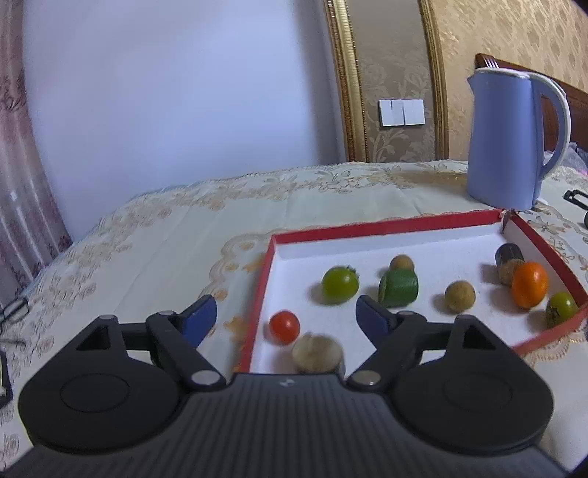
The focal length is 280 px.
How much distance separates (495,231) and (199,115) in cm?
89.2

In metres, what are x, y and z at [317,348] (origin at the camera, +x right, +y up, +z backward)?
(0.021, -0.078, -0.173)

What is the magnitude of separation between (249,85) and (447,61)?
746 millimetres

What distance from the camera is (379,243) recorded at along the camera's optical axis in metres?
0.308

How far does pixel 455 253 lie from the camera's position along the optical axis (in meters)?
0.275

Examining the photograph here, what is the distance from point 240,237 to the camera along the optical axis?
39.9 centimetres

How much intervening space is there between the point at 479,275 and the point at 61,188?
4.447 ft

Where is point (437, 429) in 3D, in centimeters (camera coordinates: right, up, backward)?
(3.0, -3.9, -3.7)

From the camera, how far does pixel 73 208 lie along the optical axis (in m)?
0.922

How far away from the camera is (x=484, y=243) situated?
27.6cm

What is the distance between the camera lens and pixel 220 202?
0.537m

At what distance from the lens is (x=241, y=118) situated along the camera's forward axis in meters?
0.861

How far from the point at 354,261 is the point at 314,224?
0.114 m

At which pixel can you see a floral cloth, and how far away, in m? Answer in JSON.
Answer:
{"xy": [183, 235], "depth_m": 0.438}

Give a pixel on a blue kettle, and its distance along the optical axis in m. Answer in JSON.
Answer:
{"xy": [508, 141], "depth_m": 0.302}

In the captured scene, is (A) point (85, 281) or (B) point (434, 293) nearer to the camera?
(B) point (434, 293)

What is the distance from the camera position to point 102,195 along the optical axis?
916 mm

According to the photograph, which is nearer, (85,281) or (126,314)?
(126,314)

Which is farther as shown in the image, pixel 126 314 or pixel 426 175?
pixel 426 175
